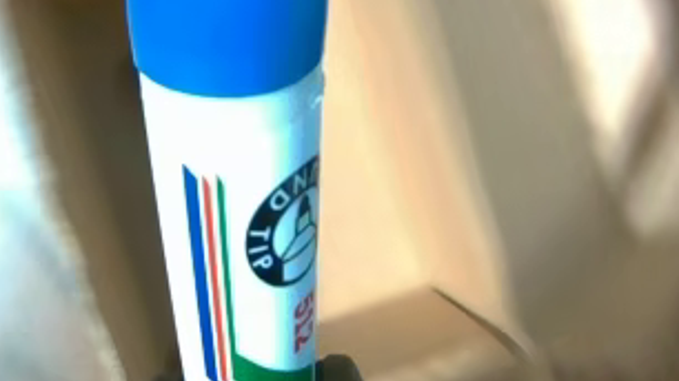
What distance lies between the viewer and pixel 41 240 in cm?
33.4

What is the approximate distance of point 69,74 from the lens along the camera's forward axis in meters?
0.332

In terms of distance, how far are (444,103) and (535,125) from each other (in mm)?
46

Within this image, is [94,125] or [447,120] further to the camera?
[447,120]

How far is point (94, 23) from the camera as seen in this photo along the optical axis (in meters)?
0.332

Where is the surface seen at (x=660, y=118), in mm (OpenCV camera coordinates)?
(153, -36, 369)

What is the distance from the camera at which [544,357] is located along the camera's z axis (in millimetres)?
367

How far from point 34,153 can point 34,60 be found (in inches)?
1.78

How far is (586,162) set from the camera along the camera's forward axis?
1.201 feet

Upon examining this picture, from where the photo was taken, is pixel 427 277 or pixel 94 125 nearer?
pixel 94 125

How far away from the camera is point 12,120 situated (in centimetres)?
33.1

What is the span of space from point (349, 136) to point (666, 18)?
0.540ft

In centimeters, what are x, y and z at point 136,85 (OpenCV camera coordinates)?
(-9.8, -5.1, 33.7)

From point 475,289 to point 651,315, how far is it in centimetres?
8.7

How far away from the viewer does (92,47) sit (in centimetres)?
33.3

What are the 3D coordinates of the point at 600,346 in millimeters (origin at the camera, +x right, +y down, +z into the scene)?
(124, 75, 370)

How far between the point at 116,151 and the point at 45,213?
0.046 meters

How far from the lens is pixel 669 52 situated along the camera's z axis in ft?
1.208

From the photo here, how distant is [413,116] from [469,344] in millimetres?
112

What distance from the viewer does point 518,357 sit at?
366mm
